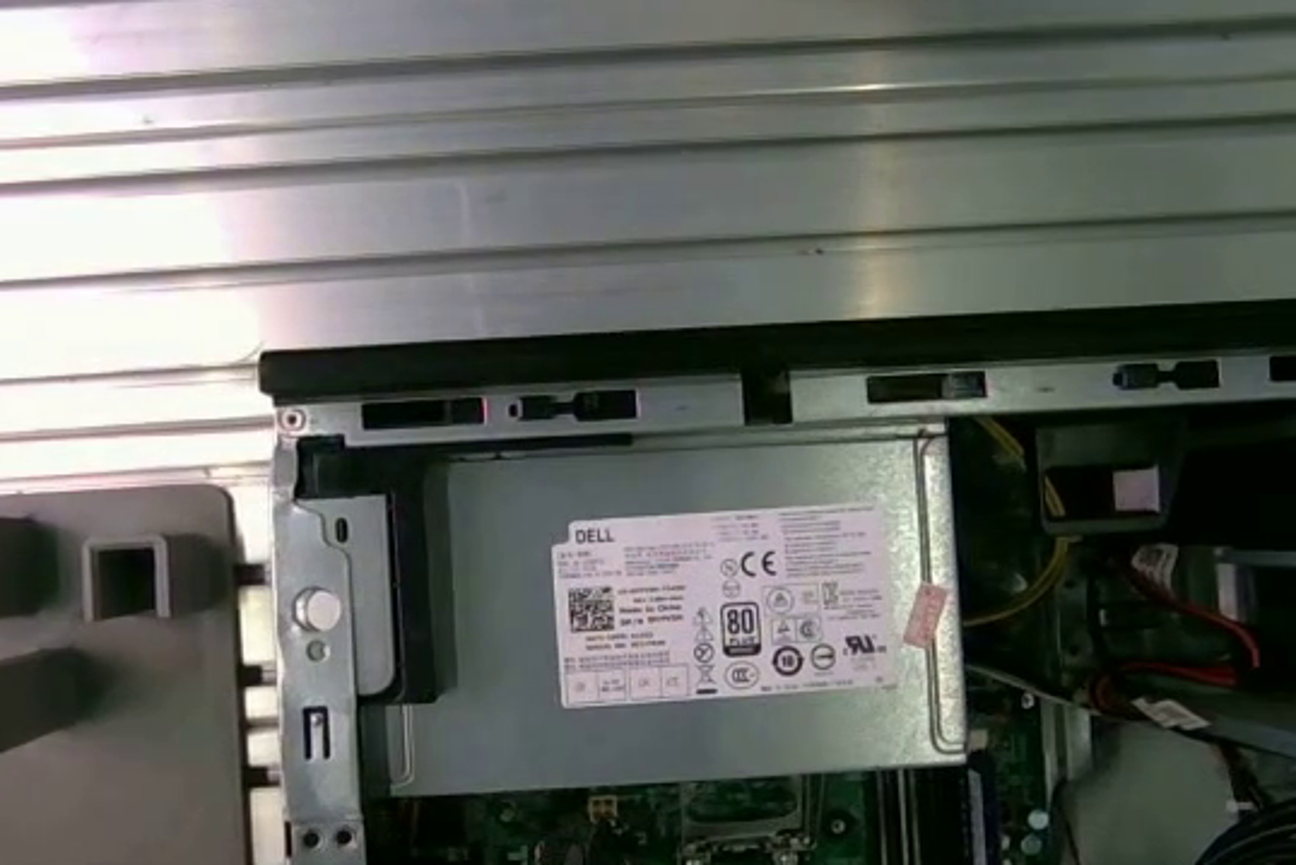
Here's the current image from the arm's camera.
To pick up the white printed label at 680,608, how wide is it across?
Answer:
1.7 in
How far does the white printed label at 680,608 lie from the point of view of this shot?
Answer:
8.7 in
Tell me the actual length of the white printed label at 680,608.
Answer:
3.0 in
